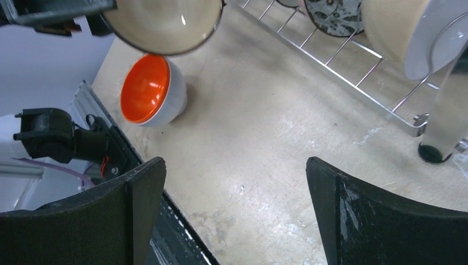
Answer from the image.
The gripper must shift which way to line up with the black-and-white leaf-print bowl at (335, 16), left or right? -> right
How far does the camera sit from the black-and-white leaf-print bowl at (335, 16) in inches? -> 9.2 in
